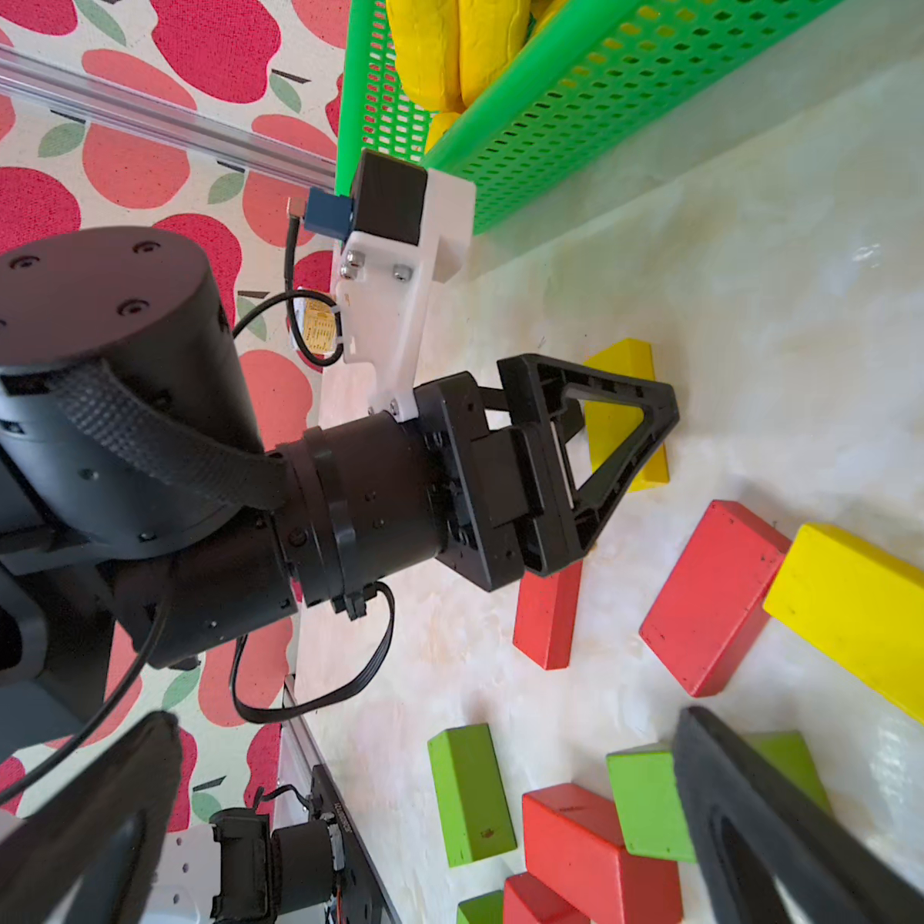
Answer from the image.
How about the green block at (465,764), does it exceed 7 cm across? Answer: Nope.
